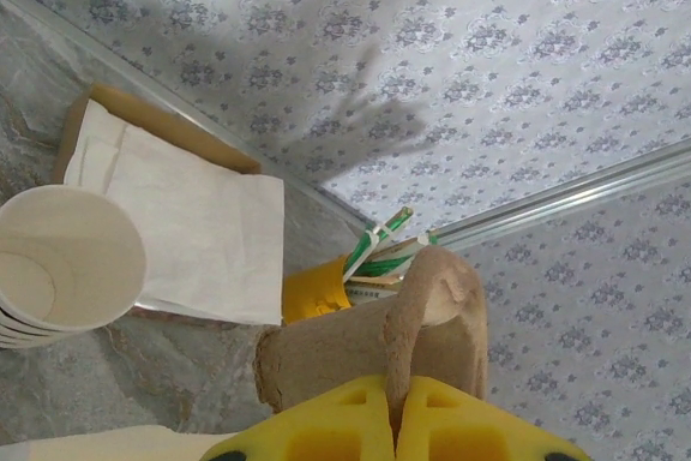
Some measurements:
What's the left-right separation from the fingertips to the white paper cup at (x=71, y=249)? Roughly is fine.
left: 0.23 m
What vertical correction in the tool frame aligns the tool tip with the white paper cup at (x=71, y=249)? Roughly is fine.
down: 0.08 m
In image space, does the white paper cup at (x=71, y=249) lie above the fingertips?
yes
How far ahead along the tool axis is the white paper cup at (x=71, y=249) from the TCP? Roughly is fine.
roughly 0.22 m
